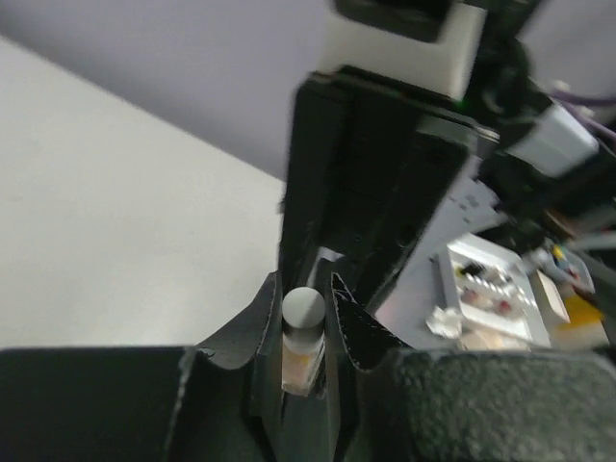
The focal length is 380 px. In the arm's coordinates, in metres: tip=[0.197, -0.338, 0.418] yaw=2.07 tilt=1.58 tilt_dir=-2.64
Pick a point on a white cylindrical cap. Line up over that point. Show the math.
White cylindrical cap: at (302, 303)
Spot straight below the gripper: (138, 453)
Error right in the picture ≈ -0.004 m
Error up in the picture ≈ -0.014 m, ignoring height (the point only appears above the landing spot because of the viewpoint)
Picture right, in the arm's axes = (cos(yaw), sin(yaw)) = (cos(2.07), sin(2.07)) = (-0.479, 0.878)
Picture up, in the arm's axes = (-sin(yaw), cos(yaw)) = (-0.878, -0.479)
Move = error right * picture right + error up * picture up = -0.004 * (-0.479, 0.878) + (-0.014) * (-0.878, -0.479) = (0.014, 0.003) m
Target = tip + move = (0.197, -0.338) + (0.014, 0.003) = (0.211, -0.335) m
Length of the move = sqrt(0.014^2 + 0.003^2) = 0.014 m
Lined up before moving (within 0.02 m)? 0.014 < 0.02, so yes
